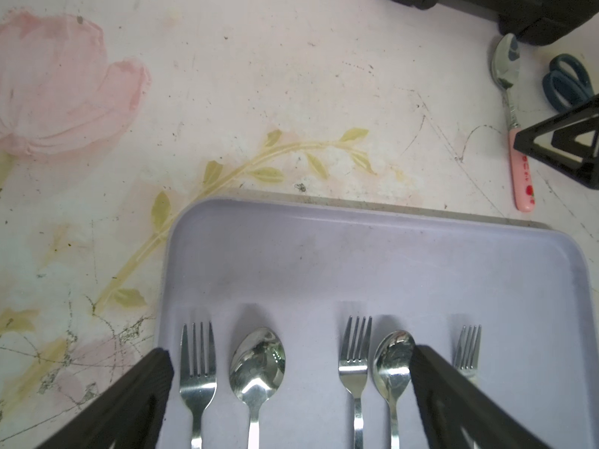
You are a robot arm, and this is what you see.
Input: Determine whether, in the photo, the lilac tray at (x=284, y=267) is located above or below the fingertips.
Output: above
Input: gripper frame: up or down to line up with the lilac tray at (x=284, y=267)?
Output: down
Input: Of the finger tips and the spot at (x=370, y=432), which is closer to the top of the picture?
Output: the finger tips
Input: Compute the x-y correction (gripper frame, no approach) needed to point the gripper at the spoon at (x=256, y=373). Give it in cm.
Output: left 2.3 cm, then down 7.4 cm
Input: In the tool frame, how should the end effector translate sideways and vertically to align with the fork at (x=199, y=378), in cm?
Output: left 6.3 cm, then down 7.9 cm
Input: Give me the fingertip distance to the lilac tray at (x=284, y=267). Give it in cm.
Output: 10.4 cm
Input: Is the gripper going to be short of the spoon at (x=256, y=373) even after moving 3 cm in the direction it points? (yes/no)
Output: yes
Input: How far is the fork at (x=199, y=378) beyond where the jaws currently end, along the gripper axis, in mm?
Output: 45 mm
